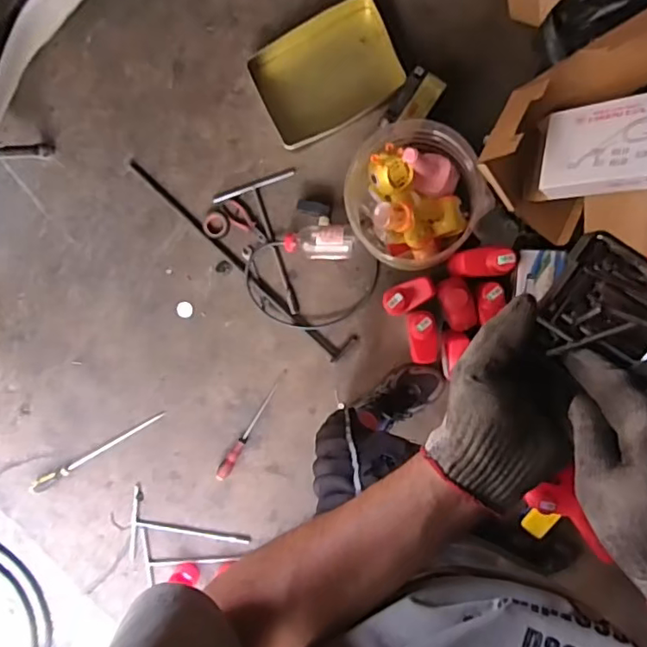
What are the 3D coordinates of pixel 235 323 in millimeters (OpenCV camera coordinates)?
(-207, 8, 1389)

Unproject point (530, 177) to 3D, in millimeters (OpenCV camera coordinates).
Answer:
(395, -270, 1087)

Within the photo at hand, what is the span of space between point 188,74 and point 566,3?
821 mm

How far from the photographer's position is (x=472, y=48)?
1.353m

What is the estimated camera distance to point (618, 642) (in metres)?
0.309

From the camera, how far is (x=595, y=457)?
310 mm

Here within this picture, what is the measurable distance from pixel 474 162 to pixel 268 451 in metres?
0.809

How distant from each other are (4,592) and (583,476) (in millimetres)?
1755

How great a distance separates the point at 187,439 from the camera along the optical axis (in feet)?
4.646

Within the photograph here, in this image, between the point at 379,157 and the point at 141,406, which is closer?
the point at 379,157

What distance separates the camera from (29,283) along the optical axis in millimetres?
1433

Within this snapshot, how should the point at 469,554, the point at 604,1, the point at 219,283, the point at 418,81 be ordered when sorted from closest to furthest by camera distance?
the point at 469,554
the point at 604,1
the point at 418,81
the point at 219,283

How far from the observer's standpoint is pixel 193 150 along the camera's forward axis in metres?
1.404

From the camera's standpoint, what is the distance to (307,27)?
1.335 meters

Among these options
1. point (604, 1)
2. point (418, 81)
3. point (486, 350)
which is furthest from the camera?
point (418, 81)

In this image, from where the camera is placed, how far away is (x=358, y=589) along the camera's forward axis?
35.7 cm

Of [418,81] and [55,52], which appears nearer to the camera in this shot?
[418,81]

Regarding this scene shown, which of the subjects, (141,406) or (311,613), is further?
(141,406)

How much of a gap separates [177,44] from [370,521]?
1.333 meters

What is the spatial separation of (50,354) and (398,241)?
35.45 inches

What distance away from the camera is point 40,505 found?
1452 mm

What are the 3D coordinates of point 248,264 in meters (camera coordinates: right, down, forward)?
(-0.171, -0.130, 1.370)

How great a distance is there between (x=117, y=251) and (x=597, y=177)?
41.71 inches
